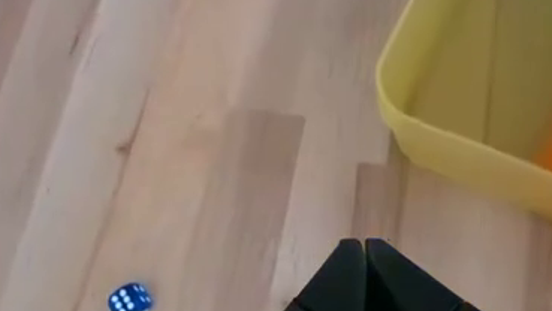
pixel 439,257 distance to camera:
8 in
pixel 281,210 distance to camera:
9 in
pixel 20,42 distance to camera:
12 in
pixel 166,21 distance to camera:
11 in
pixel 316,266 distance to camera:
9 in
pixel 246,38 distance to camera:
11 in
